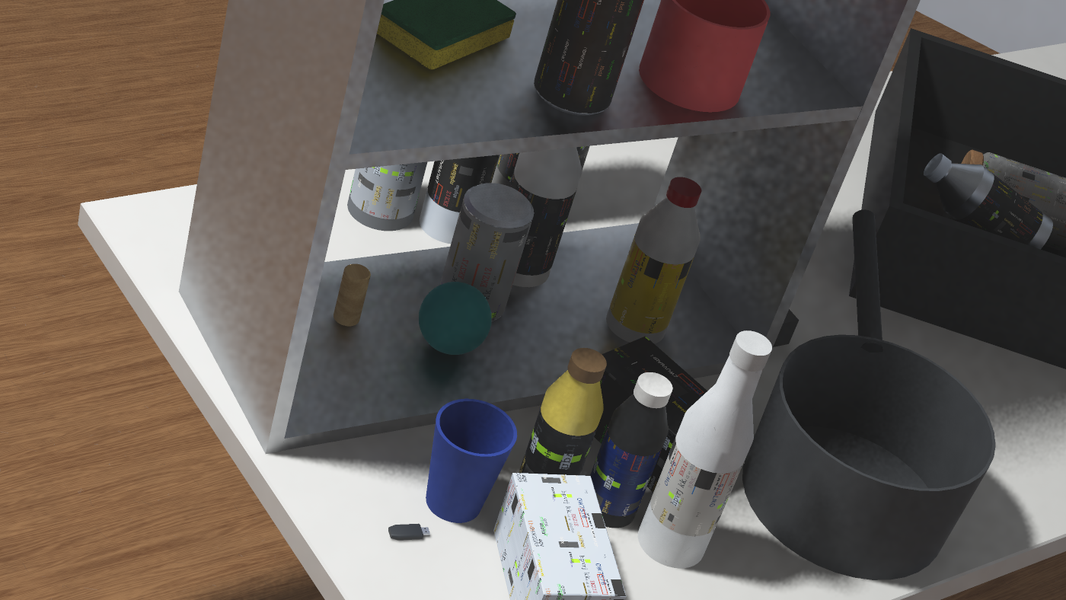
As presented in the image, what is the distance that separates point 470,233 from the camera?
5.717 ft

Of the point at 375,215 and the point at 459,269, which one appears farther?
the point at 375,215

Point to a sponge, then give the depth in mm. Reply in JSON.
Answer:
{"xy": [444, 27], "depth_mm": 1568}

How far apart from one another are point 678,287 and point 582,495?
0.305 m

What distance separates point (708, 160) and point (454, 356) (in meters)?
0.342

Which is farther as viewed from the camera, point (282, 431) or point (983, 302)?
point (983, 302)

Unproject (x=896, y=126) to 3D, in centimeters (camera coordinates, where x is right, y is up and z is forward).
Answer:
(39.7, 18.9, 209.4)

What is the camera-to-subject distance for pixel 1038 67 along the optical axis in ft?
8.320

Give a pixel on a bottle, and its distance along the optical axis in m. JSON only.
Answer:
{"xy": [631, 450], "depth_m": 1.600}

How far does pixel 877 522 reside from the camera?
1639mm

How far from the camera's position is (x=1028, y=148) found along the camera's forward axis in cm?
230.4

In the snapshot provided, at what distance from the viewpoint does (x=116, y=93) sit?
3113 mm

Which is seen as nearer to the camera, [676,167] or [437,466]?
[437,466]

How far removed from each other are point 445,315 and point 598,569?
12.30 inches

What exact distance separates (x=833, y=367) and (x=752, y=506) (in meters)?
0.160

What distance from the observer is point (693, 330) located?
187.9 centimetres

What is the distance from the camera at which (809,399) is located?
179.9 cm

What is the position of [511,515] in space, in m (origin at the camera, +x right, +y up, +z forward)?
(-0.018, -0.176, 1.572)

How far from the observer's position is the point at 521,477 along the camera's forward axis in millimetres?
1574
